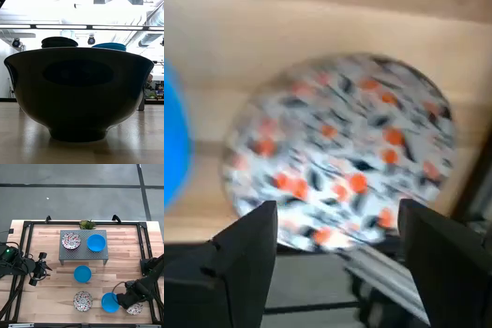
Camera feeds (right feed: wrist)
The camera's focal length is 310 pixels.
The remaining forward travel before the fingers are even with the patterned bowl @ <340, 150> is 8.1 cm.
